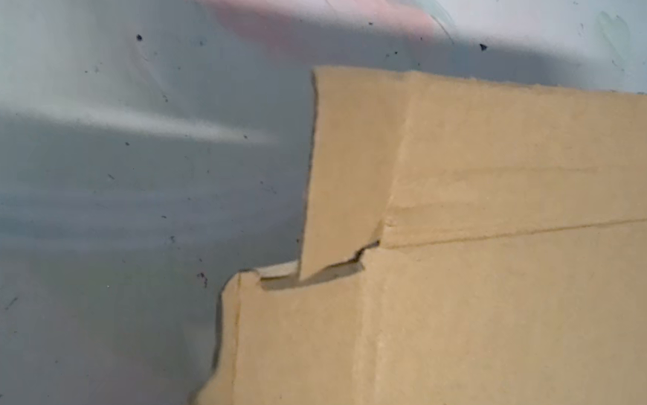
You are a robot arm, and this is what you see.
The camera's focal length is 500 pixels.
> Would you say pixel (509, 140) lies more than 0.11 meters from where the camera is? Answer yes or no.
yes
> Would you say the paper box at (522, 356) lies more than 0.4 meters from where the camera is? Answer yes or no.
no
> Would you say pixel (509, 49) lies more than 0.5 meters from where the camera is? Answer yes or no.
no
